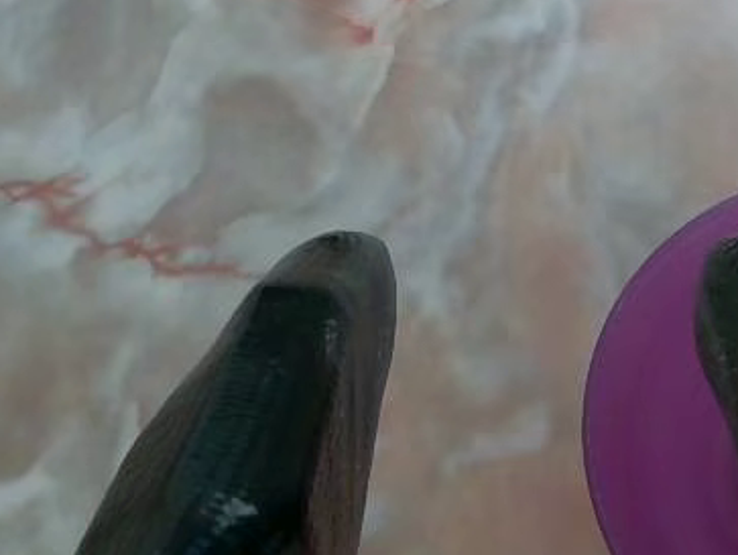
hey which is further back, the spot at pixel (x=362, y=263) or the spot at pixel (x=377, y=198)
spot at pixel (x=377, y=198)
Which lies at the greater depth: the spot at pixel (x=116, y=265) or the spot at pixel (x=427, y=551)?
spot at pixel (x=116, y=265)
Give me the range from the camera to the spot at pixel (x=183, y=106). Give it in meters. Round it.
0.32
